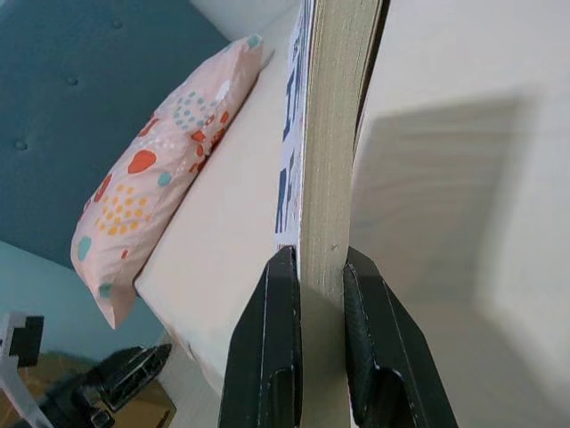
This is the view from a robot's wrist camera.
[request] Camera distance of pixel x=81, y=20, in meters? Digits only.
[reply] 1.007
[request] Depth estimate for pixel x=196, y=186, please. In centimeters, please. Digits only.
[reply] 70.9
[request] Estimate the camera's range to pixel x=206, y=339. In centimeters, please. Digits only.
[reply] 33.7
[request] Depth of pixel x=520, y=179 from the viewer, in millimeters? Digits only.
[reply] 205
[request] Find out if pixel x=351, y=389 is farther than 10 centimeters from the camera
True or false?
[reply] false
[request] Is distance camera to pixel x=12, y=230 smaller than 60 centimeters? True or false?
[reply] false
